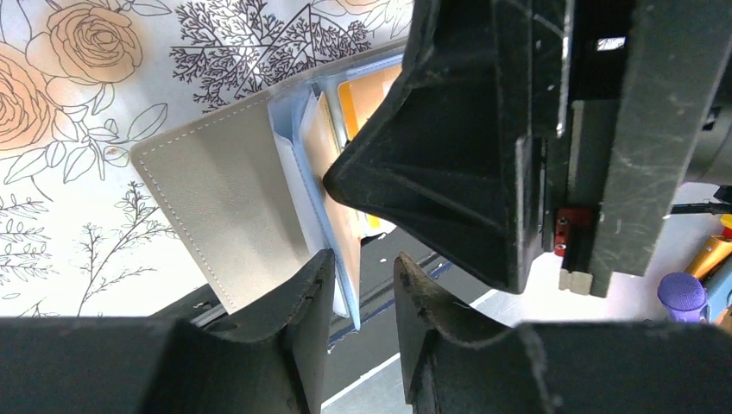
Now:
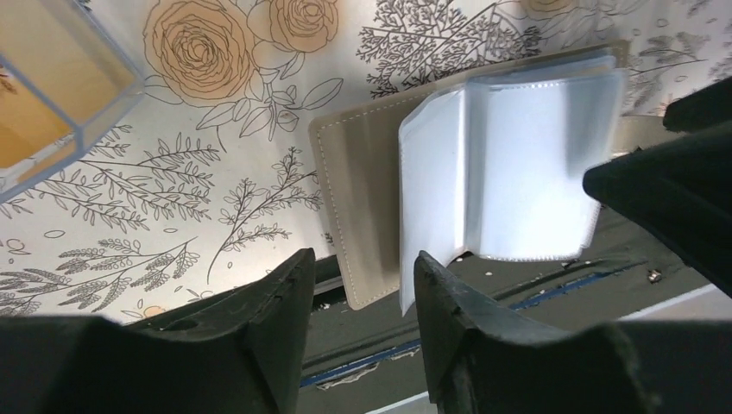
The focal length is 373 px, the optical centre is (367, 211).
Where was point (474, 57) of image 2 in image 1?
[303, 59]
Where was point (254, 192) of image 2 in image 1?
[103, 236]
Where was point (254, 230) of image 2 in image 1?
[116, 274]
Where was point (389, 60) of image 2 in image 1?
[213, 77]
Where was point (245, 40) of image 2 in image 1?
[32, 80]
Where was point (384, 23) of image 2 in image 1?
[195, 40]
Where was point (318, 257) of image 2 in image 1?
[200, 284]
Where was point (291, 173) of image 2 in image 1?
[140, 208]
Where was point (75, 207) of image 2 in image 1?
out of view
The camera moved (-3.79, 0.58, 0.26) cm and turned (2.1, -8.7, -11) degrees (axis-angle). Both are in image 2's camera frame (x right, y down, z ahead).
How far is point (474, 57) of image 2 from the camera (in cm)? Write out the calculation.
Match in image 1: (303, 59)
Lens distortion: small
Corrected for the turn = (303, 59) rotated by (-2.1, 8.7, 11) degrees = (388, 72)
Disparity in x = 388 - 474 = -86 px
Pixels from centre = 388 - 367 = 21 px
Depth = (focal length * move right - pixels from centre * move ahead) / disparity = (373 * (-3.79) - 21 * 0.26) / (-86) = (-1413.67 - 5.46) / (-86) = -1419.13 / (-86) = 16.5 cm
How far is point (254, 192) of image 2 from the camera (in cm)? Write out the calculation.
Match in image 1: (103, 236)
Lens distortion: small
Corrected for the turn = (103, 236) rotated by (-2.1, 8.7, 11) degrees = (179, 206)
Disparity in x = 179 - 254 = -75 px
Pixels from centre = 179 - 367 = -188 px
Depth = (focal length * move right - pixels from centre * move ahead) / disparity = (373 * (-3.79) - (-188) * 0.26) / (-75) = (-1413.67 - (-48.88)) / (-75) = -1364.79 / (-75) = 18.2 cm
